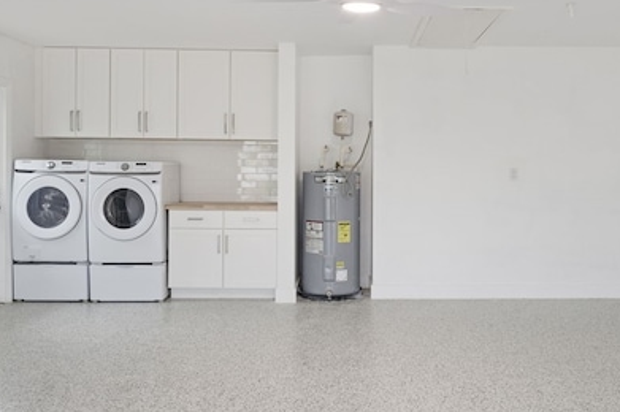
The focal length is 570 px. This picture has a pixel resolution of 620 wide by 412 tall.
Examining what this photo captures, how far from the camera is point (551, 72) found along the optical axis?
5073mm

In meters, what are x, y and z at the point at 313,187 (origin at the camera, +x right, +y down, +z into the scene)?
(0.04, -0.17, 5.26)

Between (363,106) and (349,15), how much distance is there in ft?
8.54

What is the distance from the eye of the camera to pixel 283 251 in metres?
5.27

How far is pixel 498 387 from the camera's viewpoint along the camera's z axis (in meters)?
3.13

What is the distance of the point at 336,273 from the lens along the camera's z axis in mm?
5272

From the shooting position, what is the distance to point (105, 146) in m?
5.91

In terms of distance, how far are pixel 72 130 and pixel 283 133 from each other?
207 centimetres

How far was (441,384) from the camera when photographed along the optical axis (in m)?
3.20

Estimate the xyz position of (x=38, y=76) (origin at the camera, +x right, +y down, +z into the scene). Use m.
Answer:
(-2.55, -1.24, 5.60)

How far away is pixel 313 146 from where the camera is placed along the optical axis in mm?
5785

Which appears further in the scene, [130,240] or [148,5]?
[130,240]

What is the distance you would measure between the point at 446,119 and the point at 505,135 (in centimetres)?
57

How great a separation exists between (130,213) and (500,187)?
3379 mm

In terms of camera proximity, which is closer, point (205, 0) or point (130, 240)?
point (205, 0)

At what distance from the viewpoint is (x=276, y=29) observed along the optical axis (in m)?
4.59

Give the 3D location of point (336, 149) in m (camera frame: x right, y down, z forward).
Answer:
(0.28, -0.58, 5.75)

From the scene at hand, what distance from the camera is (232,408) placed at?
9.79ft

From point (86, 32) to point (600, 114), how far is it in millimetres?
4621

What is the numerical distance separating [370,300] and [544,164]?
2.06 metres
